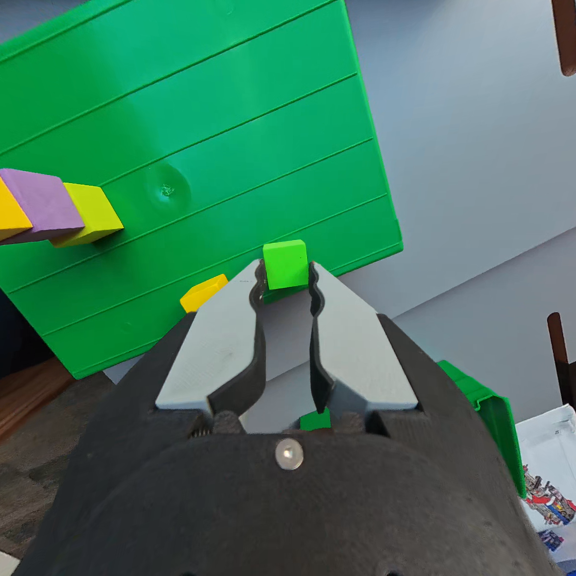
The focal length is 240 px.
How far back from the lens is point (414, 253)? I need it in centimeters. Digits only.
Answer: 27.8
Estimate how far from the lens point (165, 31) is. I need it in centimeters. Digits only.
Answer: 12.6
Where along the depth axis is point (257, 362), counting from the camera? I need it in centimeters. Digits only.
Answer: 7.5
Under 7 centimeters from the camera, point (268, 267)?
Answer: no
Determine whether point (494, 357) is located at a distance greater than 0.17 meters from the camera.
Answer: yes
